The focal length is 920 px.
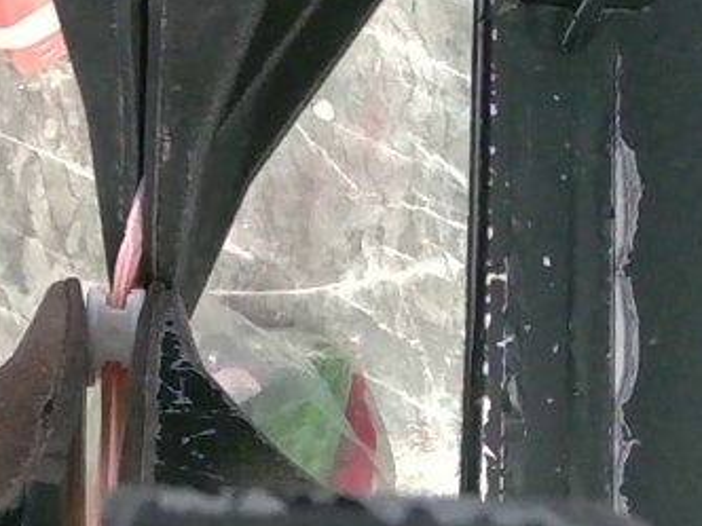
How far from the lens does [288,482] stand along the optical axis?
7.6 cm

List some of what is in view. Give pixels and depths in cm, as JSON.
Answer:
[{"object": "thin pink zipper", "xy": [134, 254], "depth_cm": 14.1}]

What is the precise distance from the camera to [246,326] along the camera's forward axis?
1.426ft

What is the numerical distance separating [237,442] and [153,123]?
0.06 metres

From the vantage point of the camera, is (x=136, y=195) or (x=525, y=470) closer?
(x=136, y=195)

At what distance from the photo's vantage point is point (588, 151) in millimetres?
474

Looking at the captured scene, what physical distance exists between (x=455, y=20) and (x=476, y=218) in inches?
3.94

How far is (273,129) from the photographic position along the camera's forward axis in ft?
0.53

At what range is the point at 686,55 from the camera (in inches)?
19.18

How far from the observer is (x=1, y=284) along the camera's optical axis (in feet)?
1.35

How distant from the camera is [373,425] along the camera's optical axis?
0.44 metres

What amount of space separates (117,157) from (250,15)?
0.108 ft

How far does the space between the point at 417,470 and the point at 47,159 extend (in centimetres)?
22.9

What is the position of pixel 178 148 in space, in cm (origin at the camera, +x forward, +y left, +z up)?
(13.0, 2.5, 1.7)

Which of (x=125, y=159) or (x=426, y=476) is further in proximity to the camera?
(x=426, y=476)

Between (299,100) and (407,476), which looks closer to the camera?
(299,100)

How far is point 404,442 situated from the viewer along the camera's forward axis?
447mm

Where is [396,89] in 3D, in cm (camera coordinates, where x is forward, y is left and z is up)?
(46.0, -2.1, 8.6)
